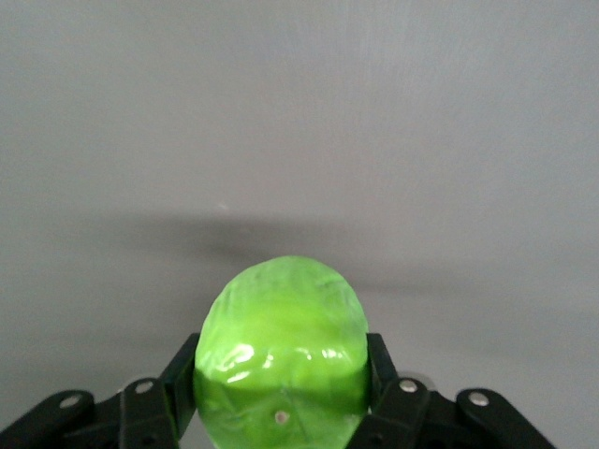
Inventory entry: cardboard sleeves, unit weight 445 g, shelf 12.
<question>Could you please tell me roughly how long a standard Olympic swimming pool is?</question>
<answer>About 50 metres</answer>
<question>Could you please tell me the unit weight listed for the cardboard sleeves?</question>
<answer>The listed unit weight is 445 g.</answer>
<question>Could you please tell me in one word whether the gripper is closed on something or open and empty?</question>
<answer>Closed</answer>
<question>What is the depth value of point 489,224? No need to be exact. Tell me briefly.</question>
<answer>Roughly 283 mm from the viewpoint.</answer>
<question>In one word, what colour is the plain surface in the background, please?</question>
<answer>Grey</answer>
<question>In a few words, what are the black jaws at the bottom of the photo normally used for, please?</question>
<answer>Gripping and holding things</answer>
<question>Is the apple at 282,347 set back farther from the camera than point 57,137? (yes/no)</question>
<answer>no</answer>
